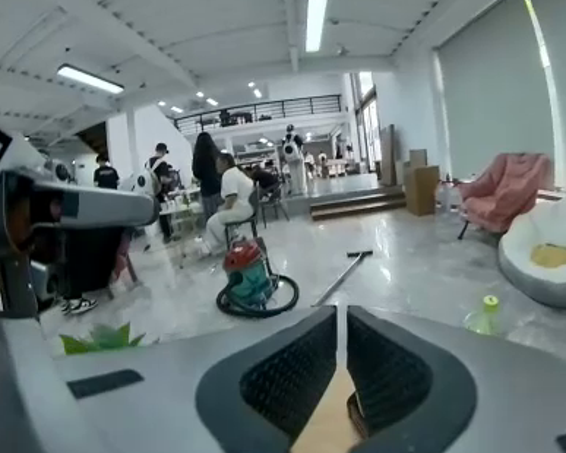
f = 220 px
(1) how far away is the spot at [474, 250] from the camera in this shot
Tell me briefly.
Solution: The spot at [474, 250] lies at roughly 1.527m from the camera.
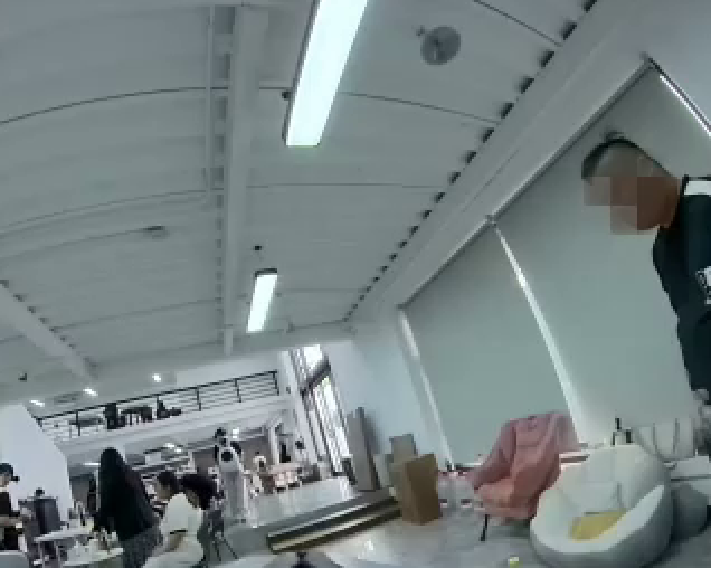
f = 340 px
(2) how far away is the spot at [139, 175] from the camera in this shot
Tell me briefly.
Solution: The spot at [139, 175] lies at roughly 1.841m from the camera.
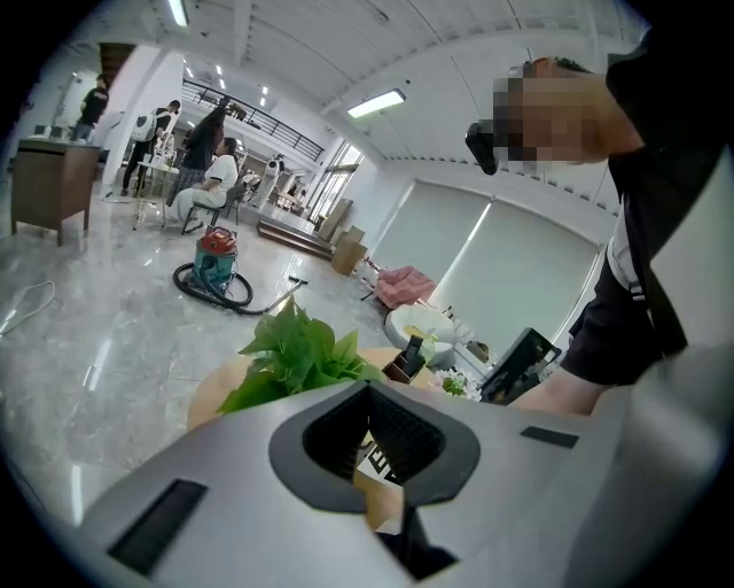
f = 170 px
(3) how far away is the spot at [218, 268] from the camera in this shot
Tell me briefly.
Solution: The spot at [218, 268] lies at roughly 1.026m from the camera.
